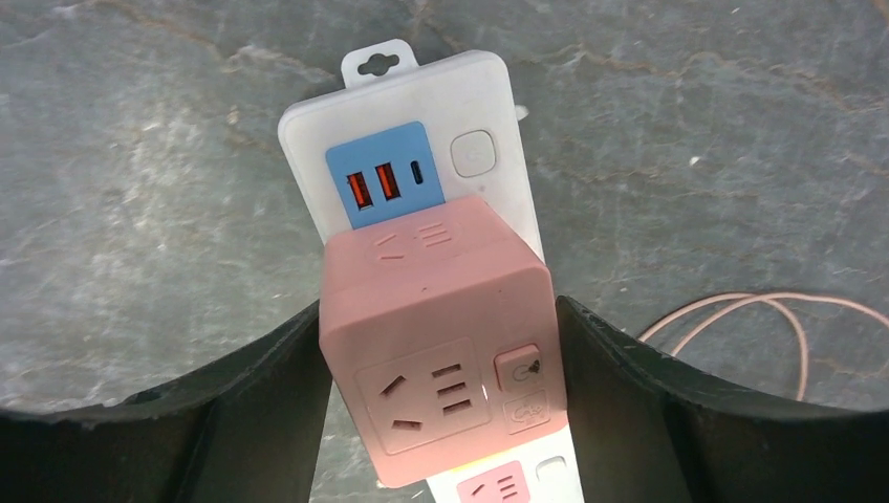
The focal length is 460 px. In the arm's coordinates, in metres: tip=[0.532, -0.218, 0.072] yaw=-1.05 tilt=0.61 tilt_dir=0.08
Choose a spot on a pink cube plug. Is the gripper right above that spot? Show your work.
Pink cube plug: at (435, 335)
Spot straight below the gripper: (446, 309)
Offset right in the picture ≈ -0.011 m
Offset up in the picture ≈ 0.011 m (as if seen from straight overhead; perspective puts the point's pixel below the landing spot)
Picture right, in the arm's axes = (cos(yaw), sin(yaw)) = (cos(-1.05), sin(-1.05)) = (0.498, -0.867)
Picture up, in the arm's axes = (-sin(yaw), cos(yaw)) = (0.867, 0.498)
Move = offset right × picture right + offset up × picture up = -0.011 × (0.498, -0.867) + 0.011 × (0.867, 0.498) = (0.004, 0.015) m
New position = tip + move = (0.532, -0.218) + (0.004, 0.015) = (0.536, -0.203) m
Length of the move = √(0.004² + 0.015²) = 0.016 m
Lined up (within 0.02 m)? 0.016 < 0.02, so yes
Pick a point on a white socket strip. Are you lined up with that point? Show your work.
White socket strip: at (419, 116)
Spot straight below the gripper: (446, 309)
Offset right in the picture ≈ -0.002 m
Offset up in the picture ≈ 0.060 m
Picture right, in the arm's axes = (cos(yaw), sin(yaw)) = (cos(-1.05), sin(-1.05)) = (0.498, -0.867)
Picture up, in the arm's axes = (-sin(yaw), cos(yaw)) = (0.867, 0.498)
Move = offset right × picture right + offset up × picture up = -0.002 × (0.498, -0.867) + 0.060 × (0.867, 0.498) = (0.051, 0.032) m
New position = tip + move = (0.532, -0.218) + (0.051, 0.032) = (0.583, -0.186) m
Length of the move = √(0.051² + 0.032²) = 0.060 m
Lined up (within 0.02 m)? 0.060 ≥ 0.02, so no
